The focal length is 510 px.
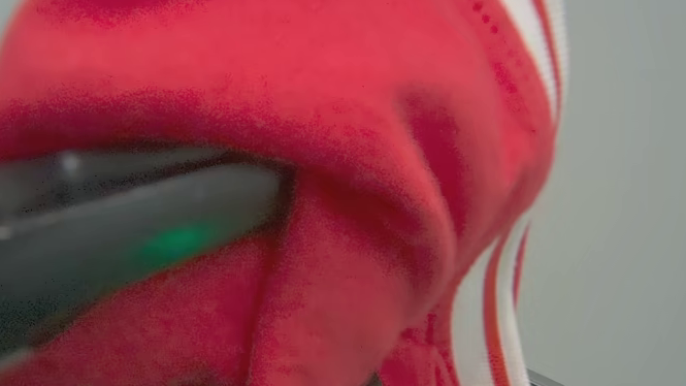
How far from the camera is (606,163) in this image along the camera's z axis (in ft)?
1.835

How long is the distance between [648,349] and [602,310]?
6.3cm

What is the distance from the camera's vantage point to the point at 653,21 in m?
0.505

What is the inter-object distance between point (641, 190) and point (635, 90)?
99mm

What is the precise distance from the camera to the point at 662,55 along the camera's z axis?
509 mm

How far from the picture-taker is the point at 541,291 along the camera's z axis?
63.5 centimetres

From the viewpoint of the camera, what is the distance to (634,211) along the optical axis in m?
0.558

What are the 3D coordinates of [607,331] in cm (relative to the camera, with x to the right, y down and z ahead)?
(30.2, 16.1, 61.0)

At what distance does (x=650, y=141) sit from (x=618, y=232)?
98 mm

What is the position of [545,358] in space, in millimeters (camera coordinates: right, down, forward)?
(255, 211, 660)

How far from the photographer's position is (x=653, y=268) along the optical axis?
1.854 ft

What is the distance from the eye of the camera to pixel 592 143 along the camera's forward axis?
56.1 cm

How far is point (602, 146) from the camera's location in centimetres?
55.6

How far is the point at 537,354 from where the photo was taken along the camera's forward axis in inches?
26.06

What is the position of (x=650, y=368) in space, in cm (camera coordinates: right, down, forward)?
(34.6, 20.0, 59.8)
